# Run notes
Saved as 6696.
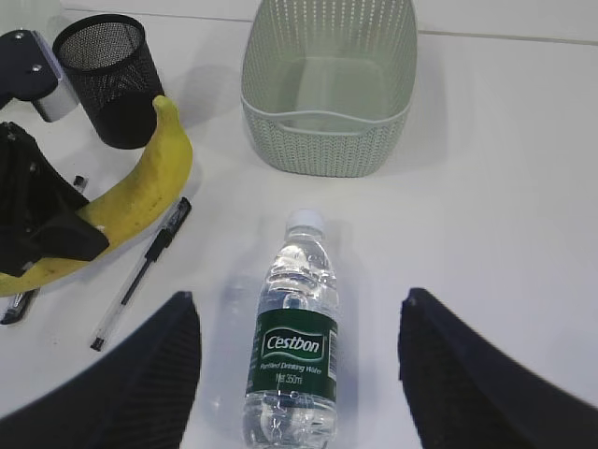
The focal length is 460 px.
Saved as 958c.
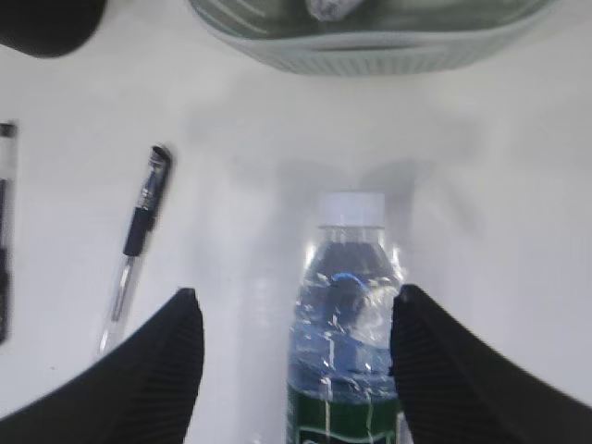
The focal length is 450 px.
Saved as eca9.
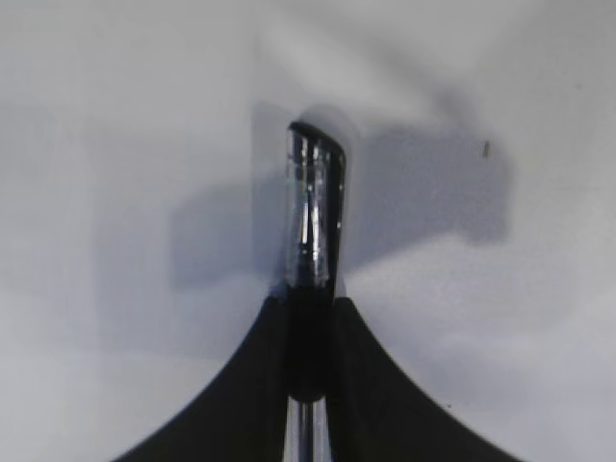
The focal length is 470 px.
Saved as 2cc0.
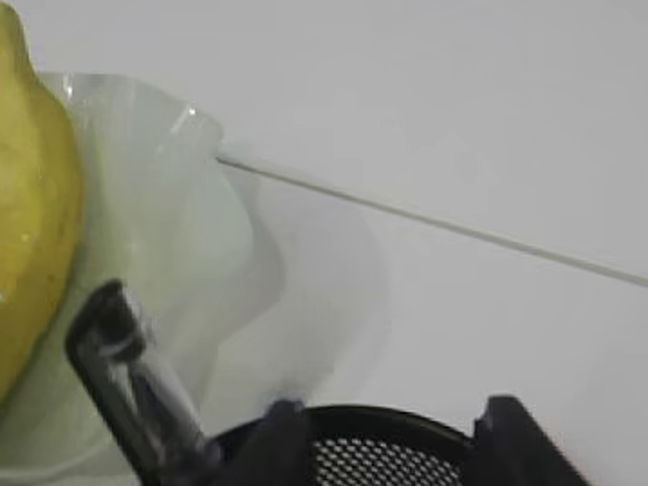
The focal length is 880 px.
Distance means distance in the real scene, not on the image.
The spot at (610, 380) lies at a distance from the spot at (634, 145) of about 13.0 centimetres.
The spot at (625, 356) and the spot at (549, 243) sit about 6.2 centimetres from each other.
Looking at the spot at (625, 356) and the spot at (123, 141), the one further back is the spot at (123, 141).
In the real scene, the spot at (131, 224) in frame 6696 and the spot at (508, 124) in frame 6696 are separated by 38.1 centimetres, point to point.
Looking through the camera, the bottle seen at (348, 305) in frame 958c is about 20.8 centimetres away.
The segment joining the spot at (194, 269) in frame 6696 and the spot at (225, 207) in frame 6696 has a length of 6.9 centimetres.
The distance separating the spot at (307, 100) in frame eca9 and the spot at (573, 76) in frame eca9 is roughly 6.1 centimetres.
